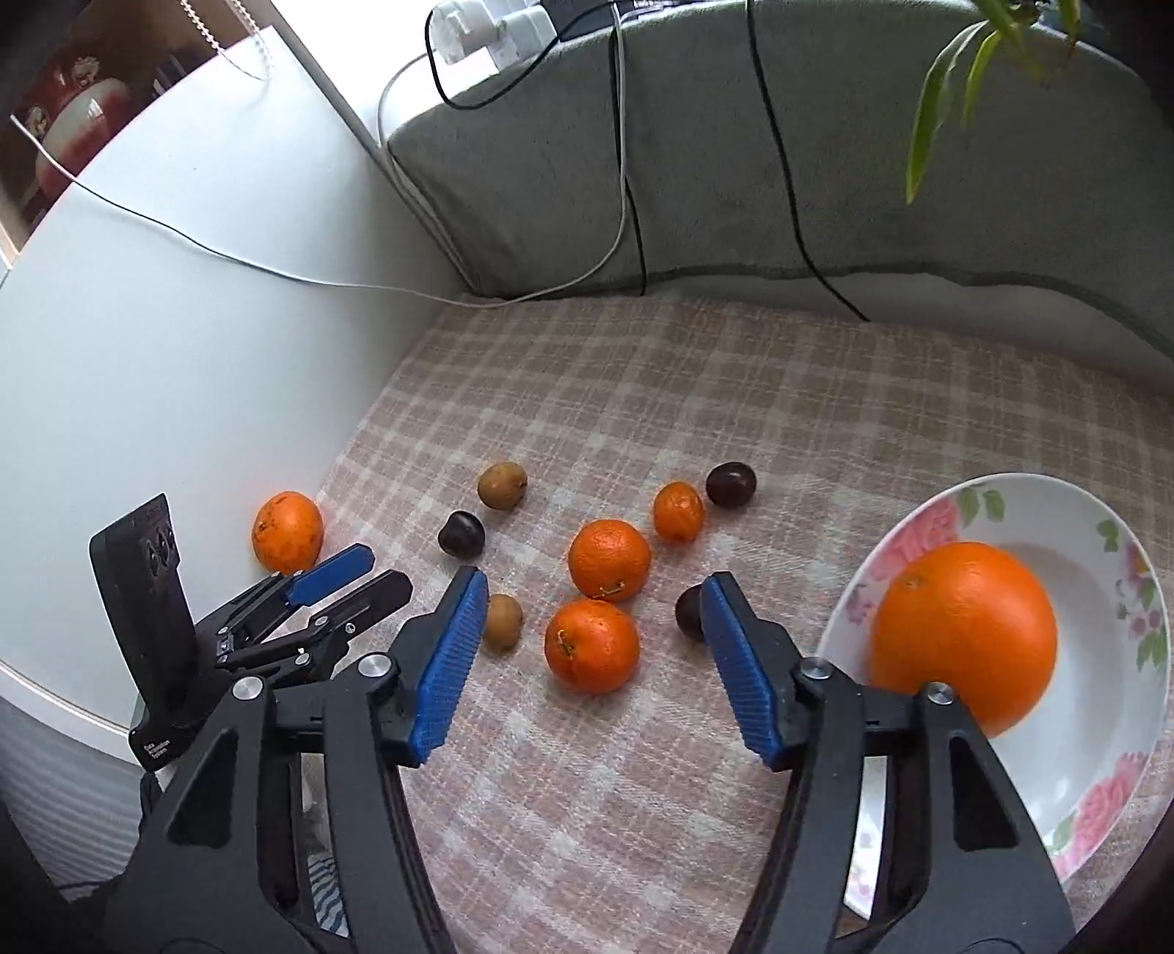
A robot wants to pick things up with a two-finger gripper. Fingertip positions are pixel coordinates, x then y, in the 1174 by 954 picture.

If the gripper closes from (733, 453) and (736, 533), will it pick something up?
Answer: Yes

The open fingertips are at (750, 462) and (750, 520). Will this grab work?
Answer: Yes

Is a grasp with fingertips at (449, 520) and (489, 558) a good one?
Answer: Yes

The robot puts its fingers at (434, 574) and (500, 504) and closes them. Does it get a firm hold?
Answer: No

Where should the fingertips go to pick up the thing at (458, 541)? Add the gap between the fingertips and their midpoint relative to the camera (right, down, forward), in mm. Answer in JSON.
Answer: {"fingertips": [[442, 515], [500, 561]], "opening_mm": 63, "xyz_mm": [-72, 43, 260]}

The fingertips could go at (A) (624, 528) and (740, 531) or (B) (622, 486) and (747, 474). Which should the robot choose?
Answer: A

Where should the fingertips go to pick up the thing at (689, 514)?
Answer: [[645, 493], [723, 545]]

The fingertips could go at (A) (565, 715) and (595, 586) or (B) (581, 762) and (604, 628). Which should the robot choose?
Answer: A

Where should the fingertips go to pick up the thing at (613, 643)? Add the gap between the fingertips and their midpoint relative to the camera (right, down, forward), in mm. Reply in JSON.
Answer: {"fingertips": [[569, 712], [630, 591]], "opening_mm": 62, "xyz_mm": [5, 83, 187]}

